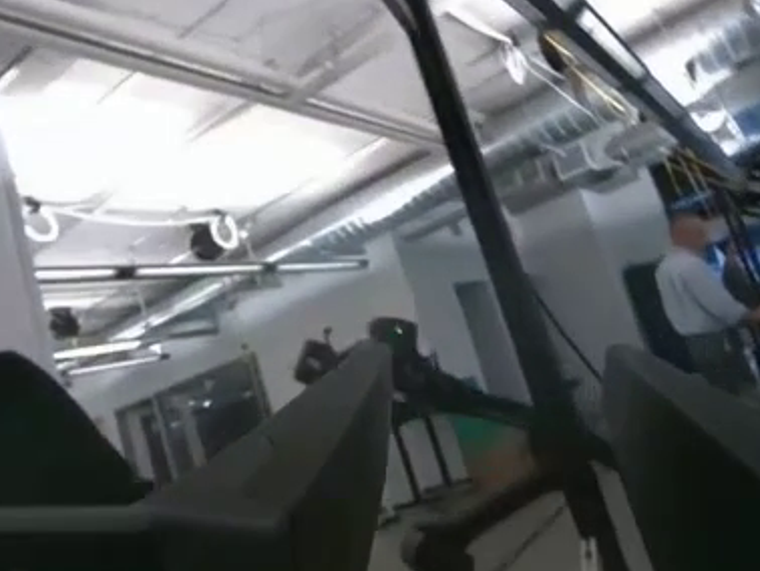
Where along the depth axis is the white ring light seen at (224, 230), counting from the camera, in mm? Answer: 4838
